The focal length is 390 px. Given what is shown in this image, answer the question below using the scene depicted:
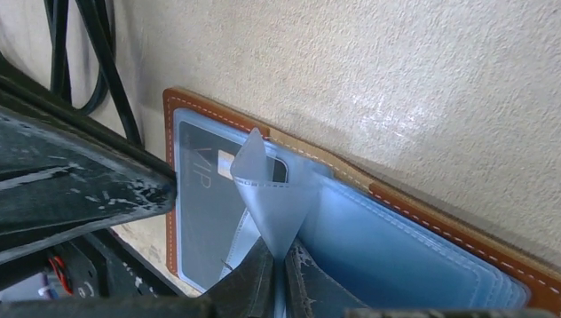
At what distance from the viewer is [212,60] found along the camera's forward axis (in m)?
0.150

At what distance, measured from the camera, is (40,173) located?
4.57 inches

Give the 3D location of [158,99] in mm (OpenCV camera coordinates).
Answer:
(-56, -27, 180)

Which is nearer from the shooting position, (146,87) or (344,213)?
(344,213)

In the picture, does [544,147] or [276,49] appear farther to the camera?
[276,49]

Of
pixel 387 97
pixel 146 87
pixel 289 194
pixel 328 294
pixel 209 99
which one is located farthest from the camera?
pixel 146 87

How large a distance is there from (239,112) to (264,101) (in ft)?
0.047

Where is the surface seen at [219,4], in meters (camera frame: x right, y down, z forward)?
(-0.021, -0.054, 0.138)

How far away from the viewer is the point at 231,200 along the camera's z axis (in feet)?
0.517

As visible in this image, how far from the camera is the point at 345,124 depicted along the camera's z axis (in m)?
0.120

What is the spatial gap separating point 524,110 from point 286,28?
71 millimetres

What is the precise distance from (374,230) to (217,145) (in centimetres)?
7.0

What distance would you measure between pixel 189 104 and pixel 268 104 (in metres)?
0.039

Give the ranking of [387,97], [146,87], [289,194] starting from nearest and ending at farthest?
[387,97], [289,194], [146,87]

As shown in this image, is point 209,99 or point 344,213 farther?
point 209,99

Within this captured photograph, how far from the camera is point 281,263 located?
0.399 feet

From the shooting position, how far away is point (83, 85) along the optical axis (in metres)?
0.219

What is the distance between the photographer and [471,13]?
0.090m

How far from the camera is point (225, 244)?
0.169 metres

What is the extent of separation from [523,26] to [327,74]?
0.172 ft

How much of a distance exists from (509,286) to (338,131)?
6.4cm

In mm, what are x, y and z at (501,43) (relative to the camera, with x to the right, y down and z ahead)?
(50, -26, 88)

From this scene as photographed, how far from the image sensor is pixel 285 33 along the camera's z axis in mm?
124
